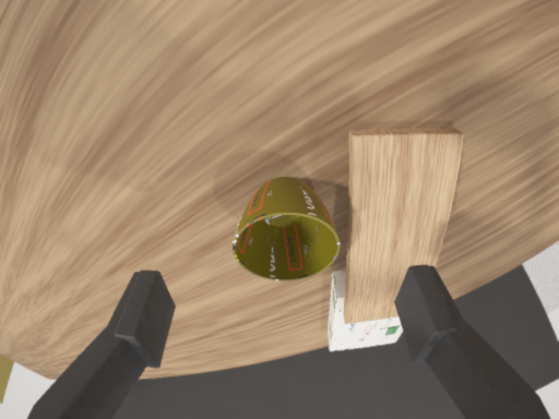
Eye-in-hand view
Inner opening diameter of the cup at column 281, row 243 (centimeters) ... 4.4 cm
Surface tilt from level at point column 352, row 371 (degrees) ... 90 degrees
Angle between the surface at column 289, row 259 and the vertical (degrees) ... 11 degrees
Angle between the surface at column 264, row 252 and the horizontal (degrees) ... 78 degrees
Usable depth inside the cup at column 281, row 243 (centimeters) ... 3.0 cm
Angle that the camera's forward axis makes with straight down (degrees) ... 43 degrees
